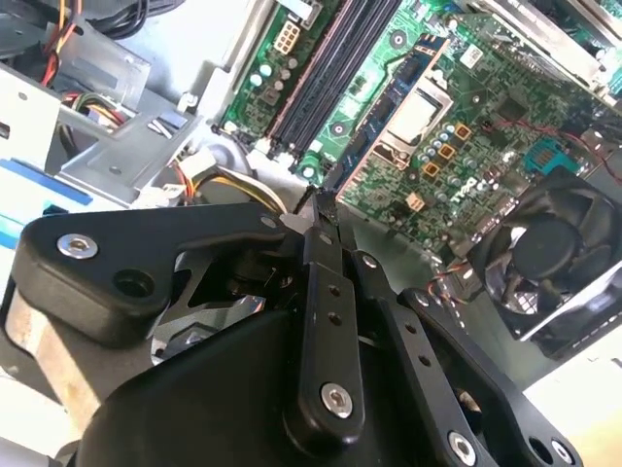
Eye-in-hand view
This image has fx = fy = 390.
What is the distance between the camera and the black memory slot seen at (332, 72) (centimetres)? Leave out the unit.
27.6
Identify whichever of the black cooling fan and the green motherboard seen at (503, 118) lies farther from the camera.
green motherboard
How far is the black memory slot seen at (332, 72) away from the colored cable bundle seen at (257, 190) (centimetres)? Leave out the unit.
11.3
